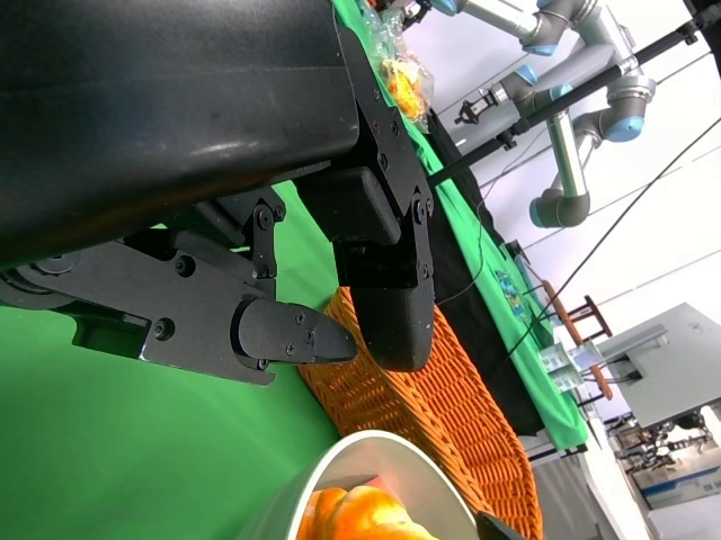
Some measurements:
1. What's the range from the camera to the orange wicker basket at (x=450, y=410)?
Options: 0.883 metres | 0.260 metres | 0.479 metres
0.479 metres
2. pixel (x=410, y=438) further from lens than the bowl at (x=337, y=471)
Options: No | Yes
Yes
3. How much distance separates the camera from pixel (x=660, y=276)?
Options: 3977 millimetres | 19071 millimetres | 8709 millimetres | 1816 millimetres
1816 millimetres
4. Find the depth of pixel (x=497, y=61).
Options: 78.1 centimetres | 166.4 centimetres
166.4 centimetres
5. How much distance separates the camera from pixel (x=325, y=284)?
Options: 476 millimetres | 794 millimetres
476 millimetres
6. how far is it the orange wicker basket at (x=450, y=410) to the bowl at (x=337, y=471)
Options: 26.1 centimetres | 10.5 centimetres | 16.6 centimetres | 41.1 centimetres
26.1 centimetres
